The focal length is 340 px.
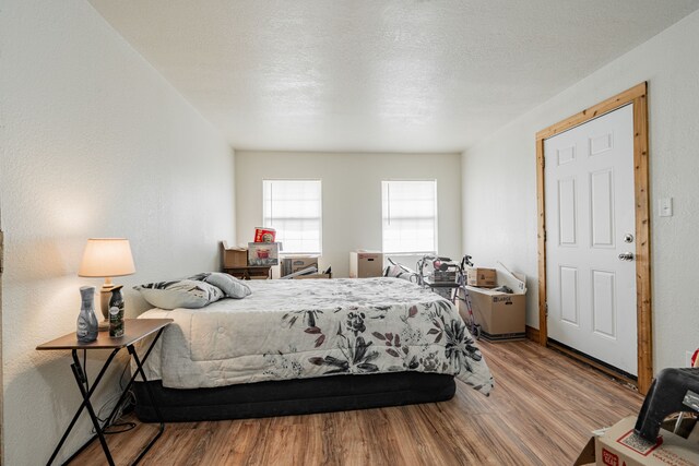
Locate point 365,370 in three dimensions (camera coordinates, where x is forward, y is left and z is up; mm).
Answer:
(2180, -103, -894)

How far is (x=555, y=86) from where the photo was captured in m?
3.16

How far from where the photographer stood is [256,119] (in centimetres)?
393

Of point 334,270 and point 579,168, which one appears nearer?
point 579,168

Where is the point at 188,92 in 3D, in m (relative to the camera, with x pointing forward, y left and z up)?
(3.16, 1.52, 1.33)

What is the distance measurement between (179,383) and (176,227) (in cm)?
151

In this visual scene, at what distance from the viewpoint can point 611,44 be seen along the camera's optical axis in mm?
2455

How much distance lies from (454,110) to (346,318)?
8.91 ft

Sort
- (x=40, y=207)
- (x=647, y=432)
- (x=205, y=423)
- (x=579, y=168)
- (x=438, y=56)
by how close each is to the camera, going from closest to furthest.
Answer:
(x=647, y=432)
(x=40, y=207)
(x=205, y=423)
(x=438, y=56)
(x=579, y=168)

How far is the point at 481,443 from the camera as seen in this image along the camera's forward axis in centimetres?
189

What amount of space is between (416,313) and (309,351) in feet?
2.56

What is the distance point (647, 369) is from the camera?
2.45 meters

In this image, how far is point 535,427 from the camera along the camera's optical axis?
204 cm

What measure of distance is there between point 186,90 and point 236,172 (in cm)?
226

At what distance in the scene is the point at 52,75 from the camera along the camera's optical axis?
1.70 m

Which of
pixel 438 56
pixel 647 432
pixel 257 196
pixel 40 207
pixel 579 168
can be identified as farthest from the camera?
pixel 257 196

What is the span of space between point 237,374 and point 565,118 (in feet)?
11.9

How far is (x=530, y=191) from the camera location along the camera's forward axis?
382 cm

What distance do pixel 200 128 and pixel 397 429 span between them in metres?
3.53

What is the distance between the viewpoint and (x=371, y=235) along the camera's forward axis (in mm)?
5594

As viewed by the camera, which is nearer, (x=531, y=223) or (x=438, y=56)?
(x=438, y=56)

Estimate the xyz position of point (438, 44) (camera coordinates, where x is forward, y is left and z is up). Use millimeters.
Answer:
(2396, -636, 1350)
